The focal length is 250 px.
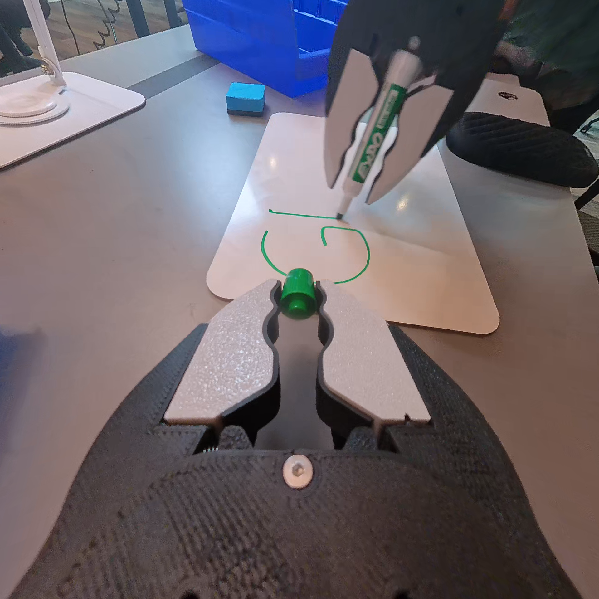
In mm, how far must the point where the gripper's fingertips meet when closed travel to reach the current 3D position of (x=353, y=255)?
94

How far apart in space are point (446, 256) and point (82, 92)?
0.501 metres

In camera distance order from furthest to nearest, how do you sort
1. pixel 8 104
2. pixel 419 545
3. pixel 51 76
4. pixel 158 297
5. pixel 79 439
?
pixel 51 76 > pixel 8 104 > pixel 158 297 > pixel 79 439 > pixel 419 545

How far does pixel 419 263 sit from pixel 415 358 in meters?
0.165

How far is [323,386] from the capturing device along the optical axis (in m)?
0.072

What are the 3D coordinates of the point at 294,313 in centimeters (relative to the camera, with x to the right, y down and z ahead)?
(-0.2, 0.6, 11.8)

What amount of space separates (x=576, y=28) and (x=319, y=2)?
454 millimetres

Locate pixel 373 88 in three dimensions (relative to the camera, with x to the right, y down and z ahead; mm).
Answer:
(51, -145, 172)

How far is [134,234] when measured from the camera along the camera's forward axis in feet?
0.705

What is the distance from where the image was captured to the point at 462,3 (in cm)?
13.6

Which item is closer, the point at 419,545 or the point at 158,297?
the point at 419,545

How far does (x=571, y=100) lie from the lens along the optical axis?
1.968 ft

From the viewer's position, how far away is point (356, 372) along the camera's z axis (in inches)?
2.99

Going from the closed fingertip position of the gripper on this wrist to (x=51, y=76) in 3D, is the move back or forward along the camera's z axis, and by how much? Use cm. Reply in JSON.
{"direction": "forward", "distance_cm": 18.8}

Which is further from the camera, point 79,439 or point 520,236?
point 520,236

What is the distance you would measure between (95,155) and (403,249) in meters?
0.336

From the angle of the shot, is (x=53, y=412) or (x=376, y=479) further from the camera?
(x=53, y=412)

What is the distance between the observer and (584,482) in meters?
0.141

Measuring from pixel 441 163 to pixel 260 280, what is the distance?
0.946ft

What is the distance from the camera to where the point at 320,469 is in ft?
0.165

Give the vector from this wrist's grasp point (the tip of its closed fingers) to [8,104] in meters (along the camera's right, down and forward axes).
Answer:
(-0.333, -0.214, 0.144)

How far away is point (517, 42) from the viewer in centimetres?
21.3

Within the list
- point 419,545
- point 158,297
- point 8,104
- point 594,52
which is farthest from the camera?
point 8,104

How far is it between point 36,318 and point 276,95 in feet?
1.399

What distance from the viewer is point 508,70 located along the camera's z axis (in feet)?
1.953

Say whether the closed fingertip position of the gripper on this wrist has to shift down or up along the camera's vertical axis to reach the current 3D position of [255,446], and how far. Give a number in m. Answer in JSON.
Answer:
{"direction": "down", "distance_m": 0.090}

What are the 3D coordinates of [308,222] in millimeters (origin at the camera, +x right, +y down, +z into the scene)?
(8, -74, 239)
